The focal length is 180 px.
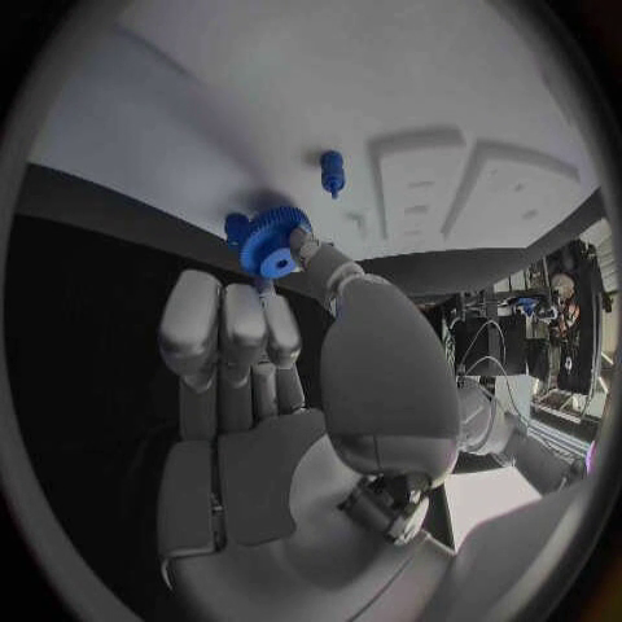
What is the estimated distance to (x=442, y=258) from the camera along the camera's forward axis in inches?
8.90

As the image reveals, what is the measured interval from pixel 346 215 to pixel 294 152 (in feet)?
0.242

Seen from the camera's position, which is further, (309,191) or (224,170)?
(309,191)

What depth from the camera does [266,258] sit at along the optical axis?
0.129 metres

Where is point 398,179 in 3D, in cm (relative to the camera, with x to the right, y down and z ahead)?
(5.8, -6.5, 8.8)

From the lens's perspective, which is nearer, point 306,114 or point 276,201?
point 306,114

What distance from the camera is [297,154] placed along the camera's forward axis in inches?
3.38

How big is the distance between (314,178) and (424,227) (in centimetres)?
11.4

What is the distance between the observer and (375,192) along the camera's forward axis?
0.112 meters

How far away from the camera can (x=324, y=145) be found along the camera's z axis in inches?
3.13

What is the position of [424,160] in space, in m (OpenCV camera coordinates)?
(0.066, -0.067, 0.069)

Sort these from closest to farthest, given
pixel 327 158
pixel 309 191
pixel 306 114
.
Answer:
pixel 306 114 < pixel 327 158 < pixel 309 191

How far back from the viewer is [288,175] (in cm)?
10.1

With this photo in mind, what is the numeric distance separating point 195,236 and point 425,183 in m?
0.228

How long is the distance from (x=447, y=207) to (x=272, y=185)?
13.9 centimetres

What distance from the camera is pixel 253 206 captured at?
0.427 feet

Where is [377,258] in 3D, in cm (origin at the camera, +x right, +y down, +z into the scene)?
(11.2, -6.5, 25.2)

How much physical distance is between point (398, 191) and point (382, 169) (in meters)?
0.023

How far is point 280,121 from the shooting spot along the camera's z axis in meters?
0.065

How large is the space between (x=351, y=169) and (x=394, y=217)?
0.057m

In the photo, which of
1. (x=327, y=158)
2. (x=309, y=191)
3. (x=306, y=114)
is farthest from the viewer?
(x=309, y=191)

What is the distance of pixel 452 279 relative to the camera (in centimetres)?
32.8

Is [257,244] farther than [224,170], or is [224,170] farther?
[257,244]
